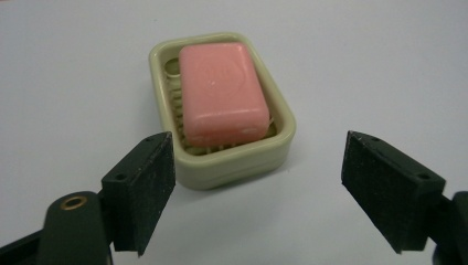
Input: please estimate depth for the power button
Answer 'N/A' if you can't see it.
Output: N/A
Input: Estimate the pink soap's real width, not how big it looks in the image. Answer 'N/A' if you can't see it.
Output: About 0.05 m.
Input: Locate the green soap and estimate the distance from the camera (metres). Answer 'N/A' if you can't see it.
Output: N/A
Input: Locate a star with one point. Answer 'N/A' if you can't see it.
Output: N/A
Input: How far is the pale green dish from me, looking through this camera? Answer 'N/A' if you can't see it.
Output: Somewhere near 0.15 m.
